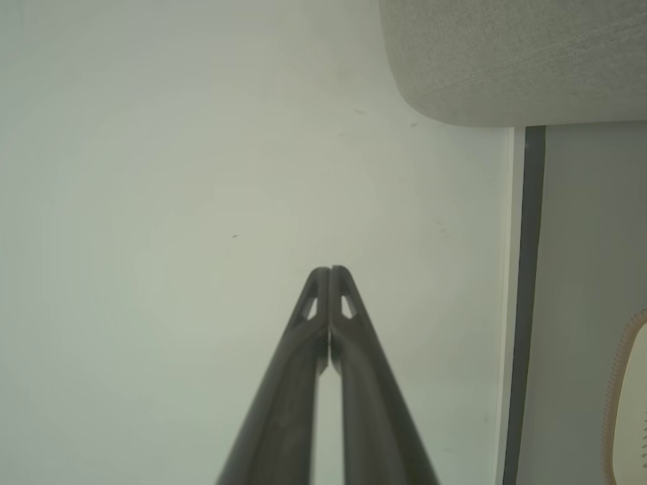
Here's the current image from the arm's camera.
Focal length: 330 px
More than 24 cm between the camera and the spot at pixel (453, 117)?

Yes.

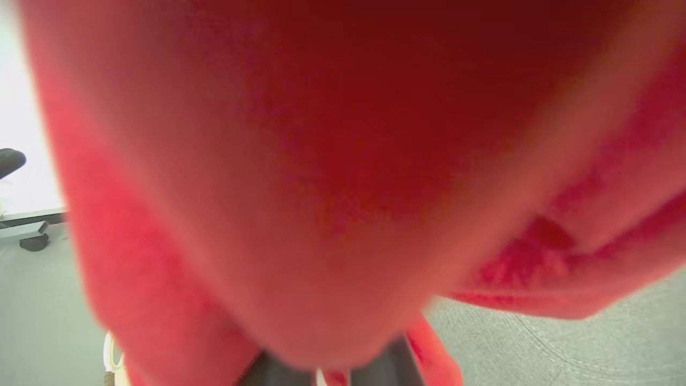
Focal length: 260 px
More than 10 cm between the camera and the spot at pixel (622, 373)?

Yes.

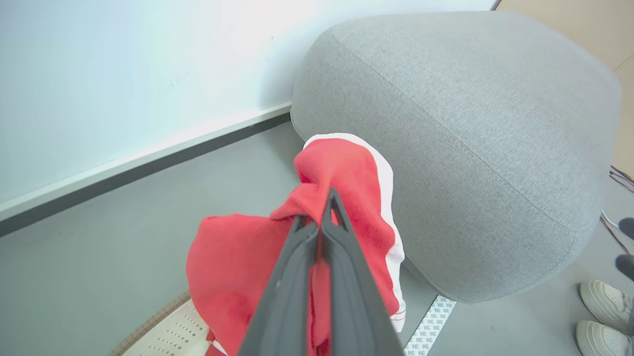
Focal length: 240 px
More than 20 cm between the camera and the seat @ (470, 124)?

Yes.

